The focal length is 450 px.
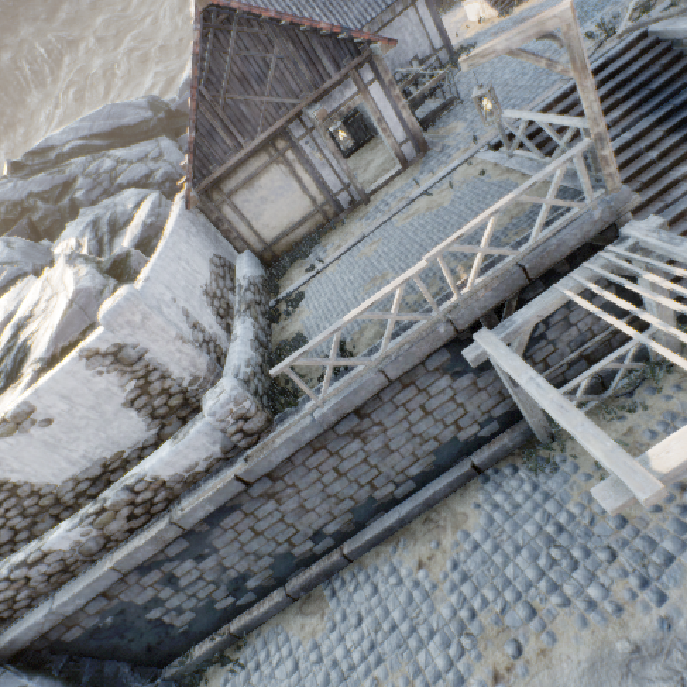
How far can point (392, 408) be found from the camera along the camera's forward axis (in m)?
8.36

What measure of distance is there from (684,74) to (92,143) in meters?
28.1

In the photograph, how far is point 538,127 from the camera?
10245 millimetres

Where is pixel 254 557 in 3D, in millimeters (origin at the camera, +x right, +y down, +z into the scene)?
(-1765, 4179, 9190)

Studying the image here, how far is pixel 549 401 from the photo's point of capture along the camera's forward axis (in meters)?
5.90

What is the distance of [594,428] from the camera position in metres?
5.40

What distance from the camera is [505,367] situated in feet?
21.6

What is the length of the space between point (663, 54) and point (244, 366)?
37.7ft

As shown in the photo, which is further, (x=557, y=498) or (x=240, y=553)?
(x=240, y=553)

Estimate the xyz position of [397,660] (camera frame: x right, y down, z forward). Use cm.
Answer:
(87, 524, 799)

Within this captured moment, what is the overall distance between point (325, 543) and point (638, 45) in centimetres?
1297

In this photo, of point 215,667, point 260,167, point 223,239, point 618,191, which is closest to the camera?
point 618,191

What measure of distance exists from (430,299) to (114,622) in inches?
345

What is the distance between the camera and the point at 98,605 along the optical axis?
8951 millimetres

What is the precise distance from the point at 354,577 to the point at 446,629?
2.05 metres

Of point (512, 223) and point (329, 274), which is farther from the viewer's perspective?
point (329, 274)

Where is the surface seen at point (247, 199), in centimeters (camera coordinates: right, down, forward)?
(-252, -379, 1148)

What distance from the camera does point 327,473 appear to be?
8.68 meters

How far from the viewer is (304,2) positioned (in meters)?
14.1

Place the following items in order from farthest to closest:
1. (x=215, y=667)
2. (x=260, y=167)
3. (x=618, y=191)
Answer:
1. (x=260, y=167)
2. (x=215, y=667)
3. (x=618, y=191)

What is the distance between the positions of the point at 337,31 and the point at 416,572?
11.0m

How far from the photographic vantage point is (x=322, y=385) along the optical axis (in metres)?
8.13
